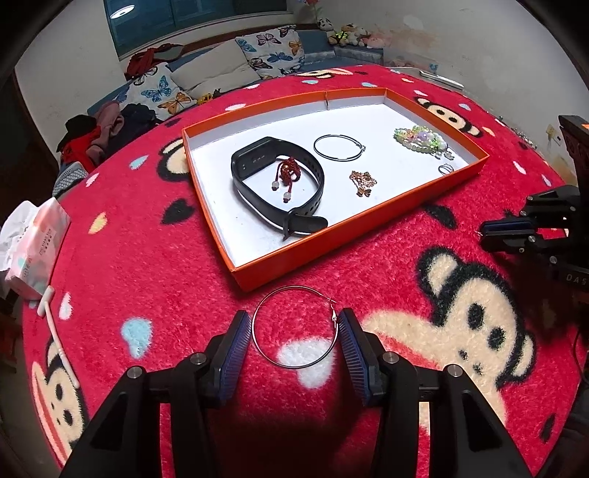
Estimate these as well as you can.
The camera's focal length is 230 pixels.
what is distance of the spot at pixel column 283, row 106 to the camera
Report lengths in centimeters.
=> About 22.8 centimeters.
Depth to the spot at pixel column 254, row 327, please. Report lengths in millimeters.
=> About 126 millimeters.
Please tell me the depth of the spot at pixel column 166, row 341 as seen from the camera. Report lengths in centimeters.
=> About 12.2 centimeters.
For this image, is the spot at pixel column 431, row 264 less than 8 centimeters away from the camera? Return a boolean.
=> False
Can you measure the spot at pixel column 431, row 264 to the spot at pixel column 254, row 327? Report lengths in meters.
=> About 0.126 meters.
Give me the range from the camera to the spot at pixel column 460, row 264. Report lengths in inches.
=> About 5.4 inches.
